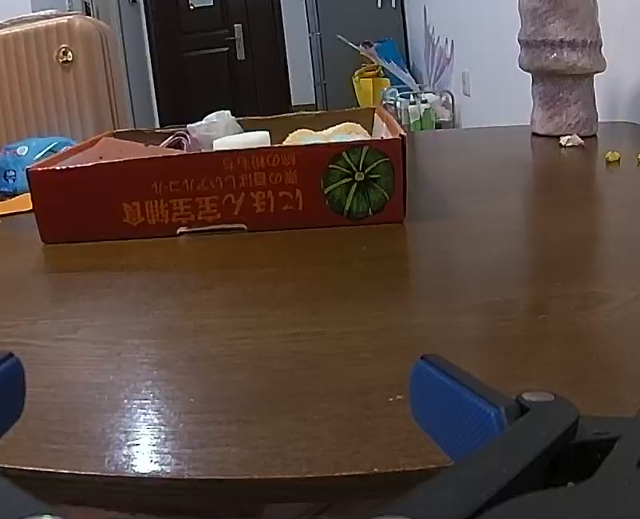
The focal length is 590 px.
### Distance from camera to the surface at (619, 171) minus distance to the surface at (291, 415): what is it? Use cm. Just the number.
35.7

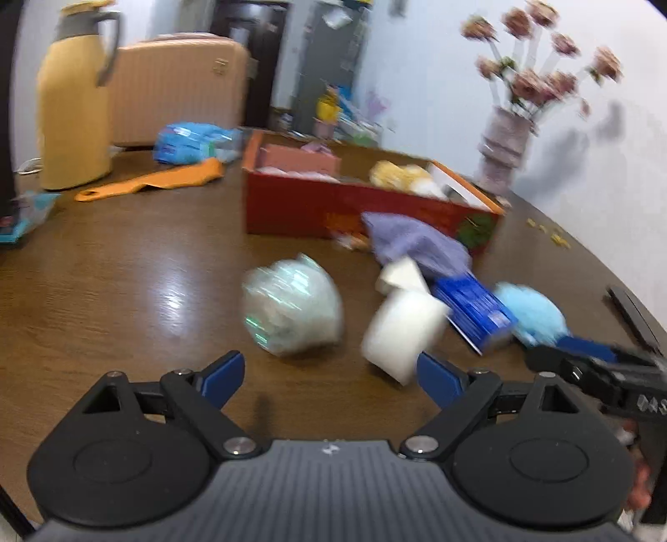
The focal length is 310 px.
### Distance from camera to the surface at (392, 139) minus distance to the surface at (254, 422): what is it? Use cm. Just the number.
175.2

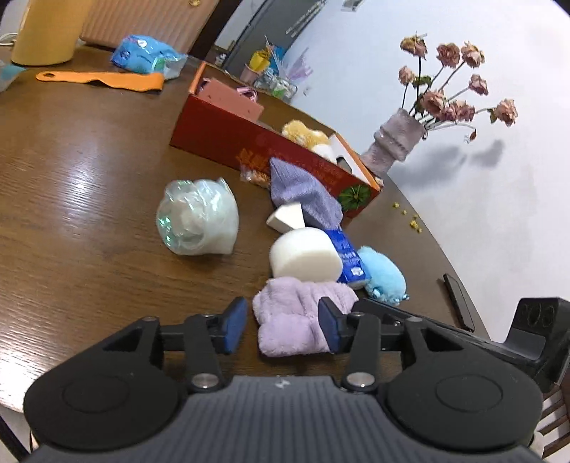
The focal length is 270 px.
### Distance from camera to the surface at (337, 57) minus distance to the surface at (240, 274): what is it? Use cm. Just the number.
142.7

